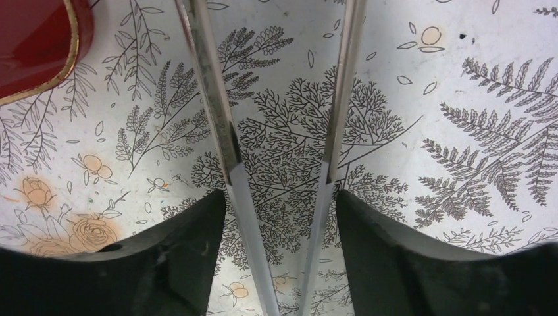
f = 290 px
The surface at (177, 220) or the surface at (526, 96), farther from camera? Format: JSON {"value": "surface at (526, 96)"}
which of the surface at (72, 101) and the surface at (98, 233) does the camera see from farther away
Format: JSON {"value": "surface at (98, 233)"}
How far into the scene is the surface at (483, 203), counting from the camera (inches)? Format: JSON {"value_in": 5.9}
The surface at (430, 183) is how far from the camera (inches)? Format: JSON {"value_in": 5.7}
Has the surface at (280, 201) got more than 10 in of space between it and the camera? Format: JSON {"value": false}
